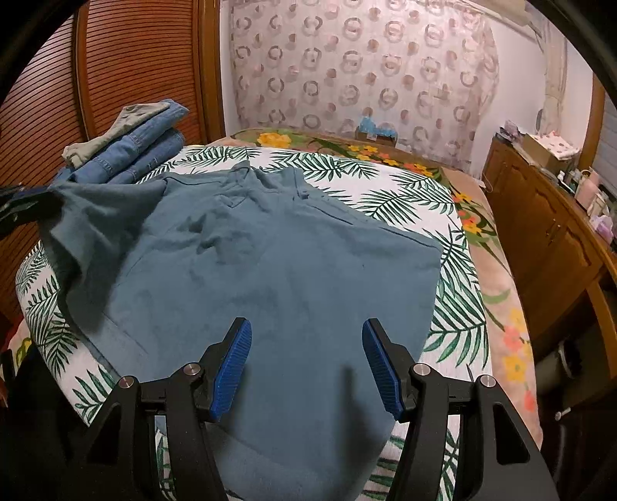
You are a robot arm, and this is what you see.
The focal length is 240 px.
Between the spot at x=331, y=115 and the spot at x=448, y=121, the more distant from the lens is the spot at x=331, y=115.
From the viewpoint of this photo, the spot at x=280, y=258 is 19.6cm away.
The depth of the spot at x=362, y=377 is 13.3cm.
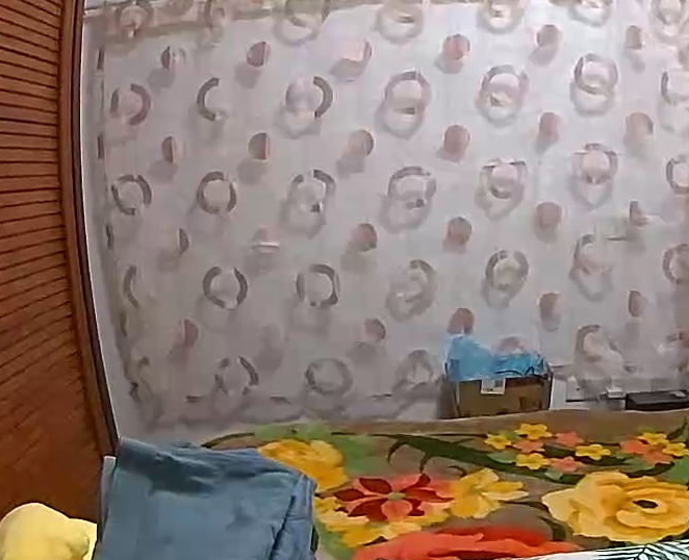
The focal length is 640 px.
Between the spot at x=361, y=458 and the spot at x=369, y=183, the more distant from the lens is the spot at x=369, y=183.
From the viewpoint of this photo, the spot at x=98, y=160 is 212.8cm away.
The depth of the spot at x=342, y=531 is 102.1cm.
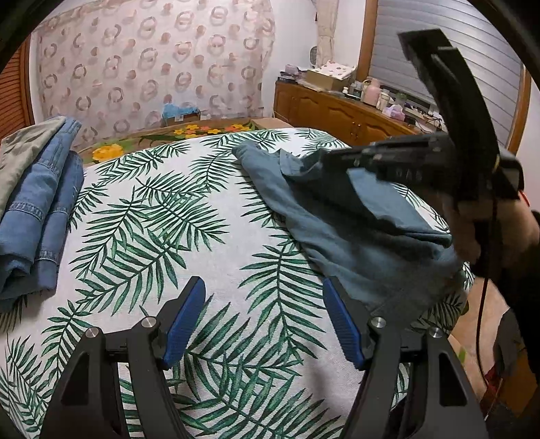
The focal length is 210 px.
Between the spot at x=356, y=264 and the spot at x=233, y=135, the more distant from the lens is the spot at x=233, y=135.
From the viewpoint of this photo, the spot at x=411, y=194 is 30.7cm away.
The depth of the spot at x=327, y=187 is 21.9cm.
